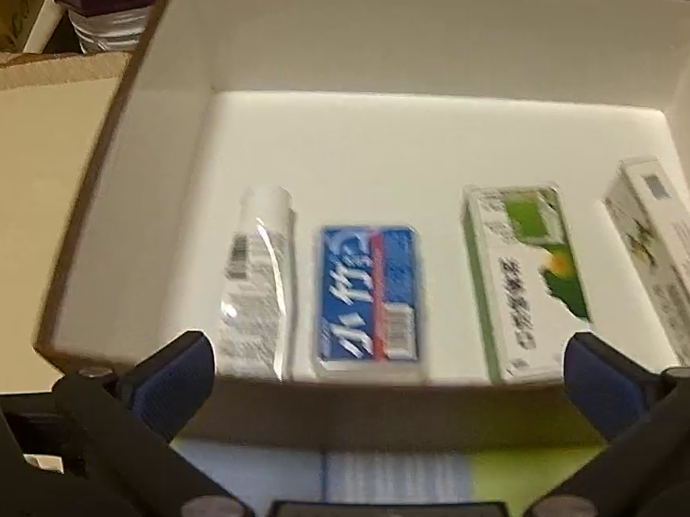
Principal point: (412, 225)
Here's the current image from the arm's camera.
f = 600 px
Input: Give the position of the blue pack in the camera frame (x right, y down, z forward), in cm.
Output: (-1.0, 5.2, 29.3)
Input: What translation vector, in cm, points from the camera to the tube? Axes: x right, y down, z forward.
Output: (-7.0, 4.8, 31.0)
